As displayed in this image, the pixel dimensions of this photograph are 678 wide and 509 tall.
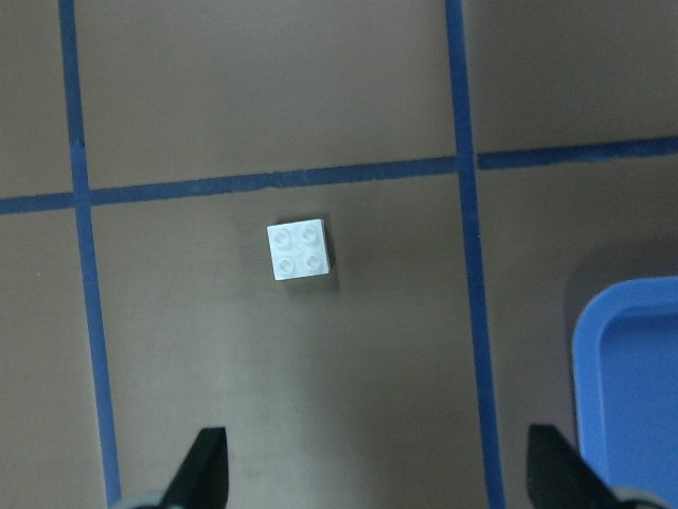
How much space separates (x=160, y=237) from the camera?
1.011 ft

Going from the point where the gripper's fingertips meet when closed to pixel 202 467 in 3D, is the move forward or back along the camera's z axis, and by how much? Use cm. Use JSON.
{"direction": "back", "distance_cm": 3.9}

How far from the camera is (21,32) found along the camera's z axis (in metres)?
0.31

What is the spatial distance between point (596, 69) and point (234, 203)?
0.762 ft

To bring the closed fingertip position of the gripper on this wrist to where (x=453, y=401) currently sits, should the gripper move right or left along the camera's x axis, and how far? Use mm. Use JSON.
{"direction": "right", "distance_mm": 56}

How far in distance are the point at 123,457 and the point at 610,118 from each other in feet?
1.20

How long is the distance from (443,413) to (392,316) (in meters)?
0.07

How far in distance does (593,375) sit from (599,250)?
76 millimetres

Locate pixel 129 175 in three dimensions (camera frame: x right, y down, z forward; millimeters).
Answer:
(-133, -51, 308)

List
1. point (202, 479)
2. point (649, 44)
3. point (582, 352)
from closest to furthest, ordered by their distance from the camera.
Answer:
point (202, 479), point (582, 352), point (649, 44)

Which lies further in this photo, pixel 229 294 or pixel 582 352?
pixel 229 294

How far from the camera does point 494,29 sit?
29.4 centimetres

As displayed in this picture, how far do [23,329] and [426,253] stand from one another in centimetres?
26.0

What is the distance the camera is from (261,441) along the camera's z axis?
0.31m

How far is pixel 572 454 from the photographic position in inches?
4.91

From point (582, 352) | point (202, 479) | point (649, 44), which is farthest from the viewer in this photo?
point (649, 44)

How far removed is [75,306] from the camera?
0.31 meters

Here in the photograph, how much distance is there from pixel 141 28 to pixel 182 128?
6.8 centimetres

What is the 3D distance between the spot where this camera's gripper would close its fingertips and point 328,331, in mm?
146

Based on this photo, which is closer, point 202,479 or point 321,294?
point 202,479

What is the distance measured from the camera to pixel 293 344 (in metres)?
0.31

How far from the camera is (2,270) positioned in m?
0.31

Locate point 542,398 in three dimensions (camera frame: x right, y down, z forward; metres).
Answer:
(0.122, 0.086, 0.297)

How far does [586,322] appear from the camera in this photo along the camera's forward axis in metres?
0.26

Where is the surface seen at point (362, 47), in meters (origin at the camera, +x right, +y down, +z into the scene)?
(0.013, -0.127, 0.298)

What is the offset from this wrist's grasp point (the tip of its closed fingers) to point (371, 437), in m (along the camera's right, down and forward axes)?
(0.006, 0.054, 0.144)

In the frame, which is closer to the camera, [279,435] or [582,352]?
[582,352]
